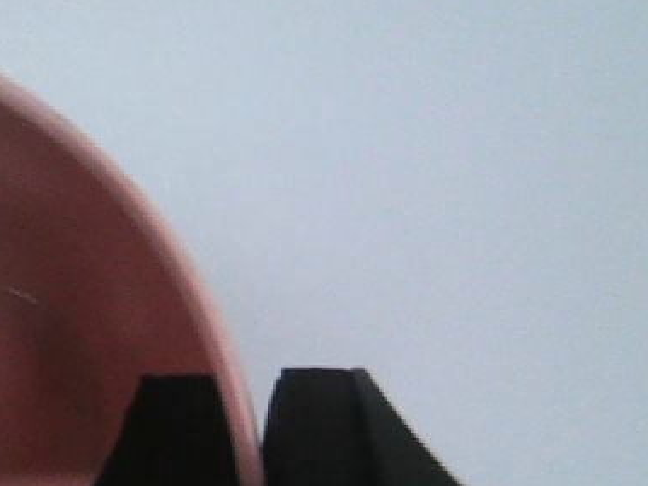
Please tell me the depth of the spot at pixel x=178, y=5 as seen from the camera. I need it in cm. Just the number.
41.9
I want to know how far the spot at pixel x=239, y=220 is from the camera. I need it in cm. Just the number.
37.7
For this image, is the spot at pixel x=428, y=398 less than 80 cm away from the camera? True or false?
true
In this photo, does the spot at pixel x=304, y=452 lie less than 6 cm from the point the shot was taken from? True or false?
false
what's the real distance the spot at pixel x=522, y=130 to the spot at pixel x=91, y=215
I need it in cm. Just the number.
20.8
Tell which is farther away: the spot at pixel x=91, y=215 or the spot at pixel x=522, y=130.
spot at pixel x=522, y=130
